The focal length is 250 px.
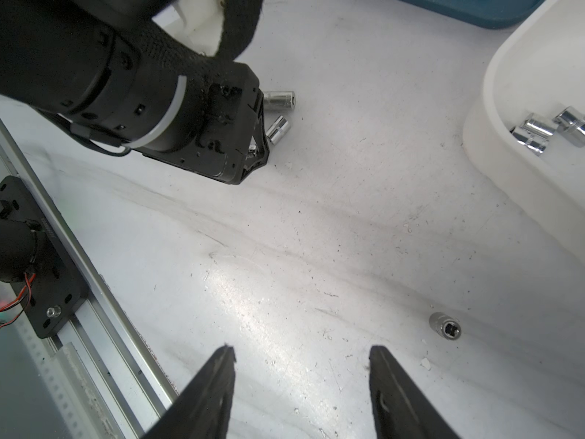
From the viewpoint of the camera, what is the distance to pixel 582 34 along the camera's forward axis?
196 mm

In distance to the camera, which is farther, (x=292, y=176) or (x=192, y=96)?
(x=292, y=176)

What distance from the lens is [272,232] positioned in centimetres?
24.4

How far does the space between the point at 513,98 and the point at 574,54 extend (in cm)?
6.1

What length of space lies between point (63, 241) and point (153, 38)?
1.014 feet

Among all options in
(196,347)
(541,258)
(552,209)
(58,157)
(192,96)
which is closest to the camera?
(192,96)

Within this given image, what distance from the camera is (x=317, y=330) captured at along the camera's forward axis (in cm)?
22.0

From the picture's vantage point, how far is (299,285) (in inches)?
9.03

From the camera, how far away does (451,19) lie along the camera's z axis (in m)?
0.237

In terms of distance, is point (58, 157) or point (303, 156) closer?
point (303, 156)

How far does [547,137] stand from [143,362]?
16.23 inches

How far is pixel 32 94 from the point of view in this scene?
91mm

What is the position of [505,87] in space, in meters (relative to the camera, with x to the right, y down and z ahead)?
(0.194, -0.112, 0.214)

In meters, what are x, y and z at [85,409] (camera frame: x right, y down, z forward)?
(-0.209, 0.179, 0.257)

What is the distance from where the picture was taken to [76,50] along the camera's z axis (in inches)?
3.52

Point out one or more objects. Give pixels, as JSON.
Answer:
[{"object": "storage box", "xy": [495, 95]}]

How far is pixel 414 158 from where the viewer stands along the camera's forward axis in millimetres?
223

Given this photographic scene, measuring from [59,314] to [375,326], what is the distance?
32.8 cm
